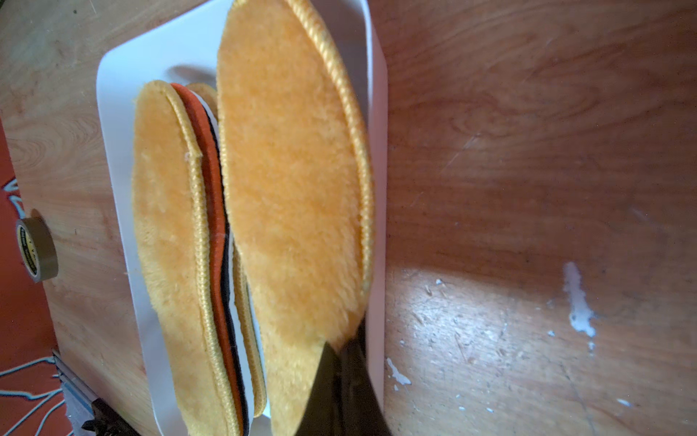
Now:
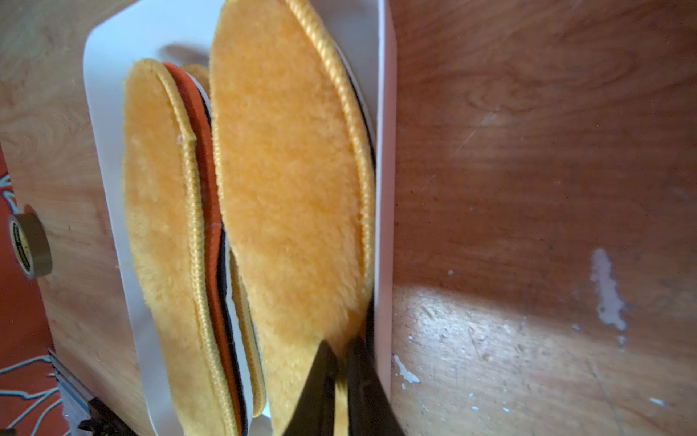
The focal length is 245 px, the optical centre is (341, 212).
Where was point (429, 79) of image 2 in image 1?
[417, 104]
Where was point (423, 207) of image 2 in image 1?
[412, 221]
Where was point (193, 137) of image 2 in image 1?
[199, 154]
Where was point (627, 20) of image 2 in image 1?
[590, 60]
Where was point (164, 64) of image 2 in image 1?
[173, 85]
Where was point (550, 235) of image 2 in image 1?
[527, 249]
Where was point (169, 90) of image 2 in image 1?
[177, 110]
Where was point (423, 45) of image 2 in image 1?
[411, 73]
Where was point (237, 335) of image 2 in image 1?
[240, 339]
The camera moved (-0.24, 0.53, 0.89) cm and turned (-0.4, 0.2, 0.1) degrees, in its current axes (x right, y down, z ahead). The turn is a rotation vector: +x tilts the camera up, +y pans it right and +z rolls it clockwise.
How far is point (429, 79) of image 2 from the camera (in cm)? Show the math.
In image 1: (417, 104)
Lens distortion: small, but non-square pixels can throw off triangulation
Estimated depth: about 10.0 cm
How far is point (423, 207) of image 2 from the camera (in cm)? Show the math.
In image 1: (412, 221)
Lens distortion: small
Without the rotation = (412, 221) rotated by (0.4, -0.2, -0.1) degrees = (411, 219)
Shift in x = 411 - 423 = -12 px
Pixels from centre = 411 - 341 = 70 px
Depth = (focal length * move right - pixels from centre * move ahead) / shift = (245 * (-0.24) - 70 * 0.89) / (-12) = (-58.8 - 62.3) / (-12) = -121.1 / (-12) = 10.1 cm
